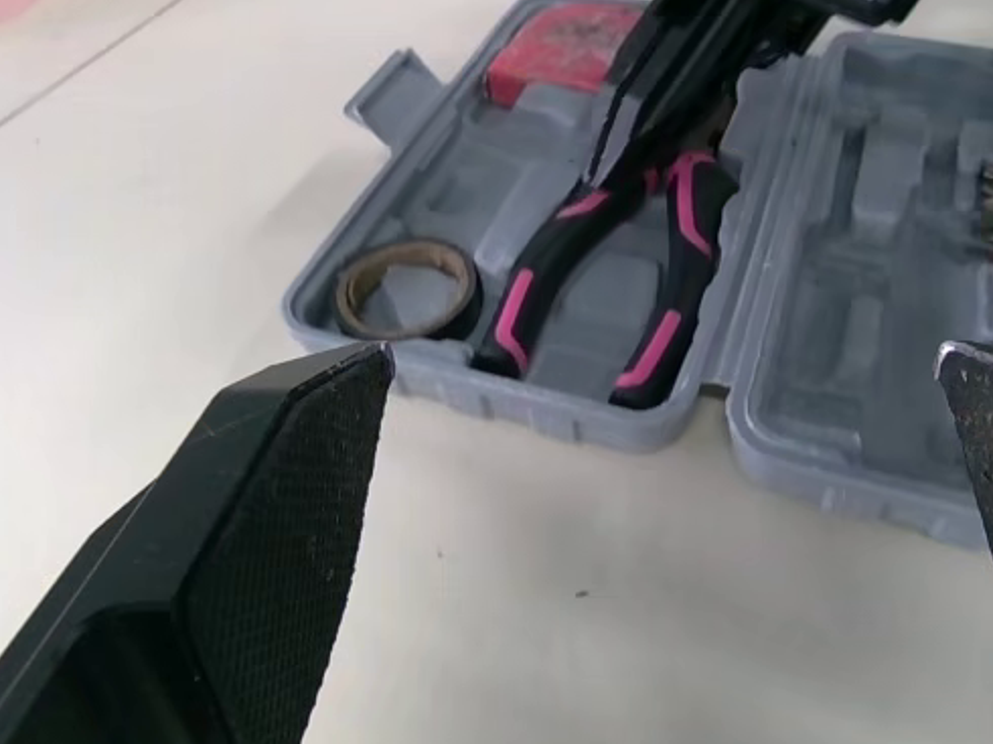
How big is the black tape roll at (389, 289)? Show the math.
Physical size ~ 4.4 cm
Opposite edges: (335, 289), (481, 289)
Apparent size = 481 - 335 = 146 px
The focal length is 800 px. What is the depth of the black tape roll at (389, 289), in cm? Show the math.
Distance from the camera = focal length * physical size / apparent size = 800 * 4.4 / 146 = 24.1 cm
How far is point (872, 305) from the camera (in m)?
0.233
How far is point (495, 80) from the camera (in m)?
0.307
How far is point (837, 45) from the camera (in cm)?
30.4
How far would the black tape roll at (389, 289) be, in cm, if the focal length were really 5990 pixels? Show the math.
Distance from the camera = focal length * physical size / apparent size = 5990 * 4.4 / 146 = 180.5 cm
